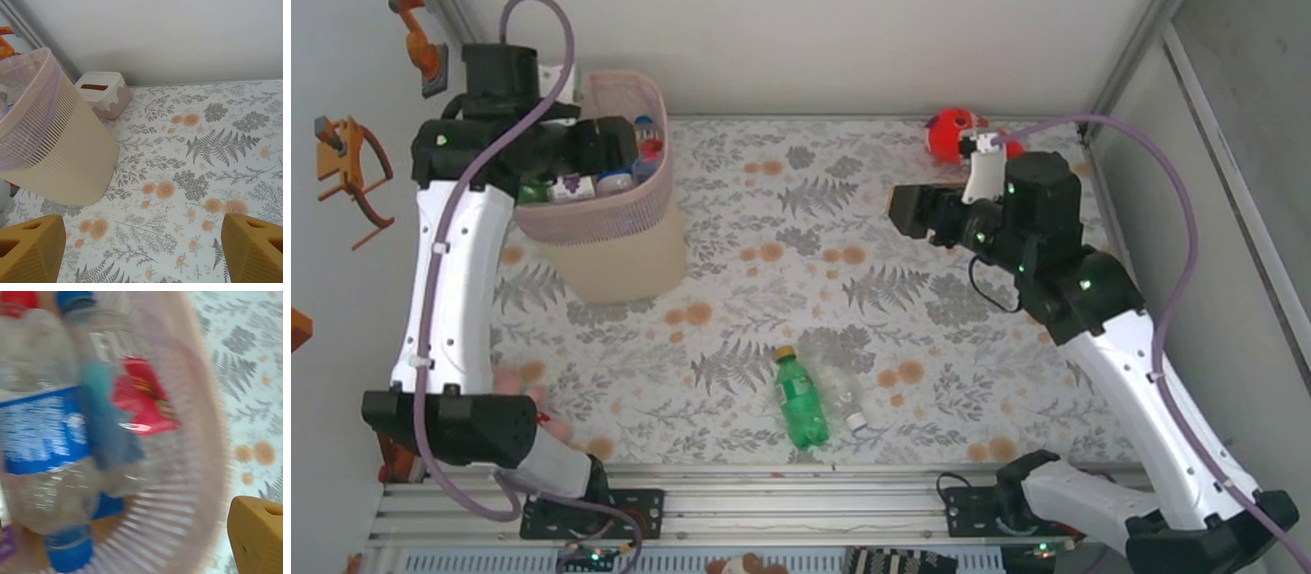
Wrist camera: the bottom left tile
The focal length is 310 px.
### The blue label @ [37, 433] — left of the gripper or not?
yes

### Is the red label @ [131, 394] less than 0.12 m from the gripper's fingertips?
yes

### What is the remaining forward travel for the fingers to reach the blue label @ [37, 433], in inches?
It's 2.8 in.

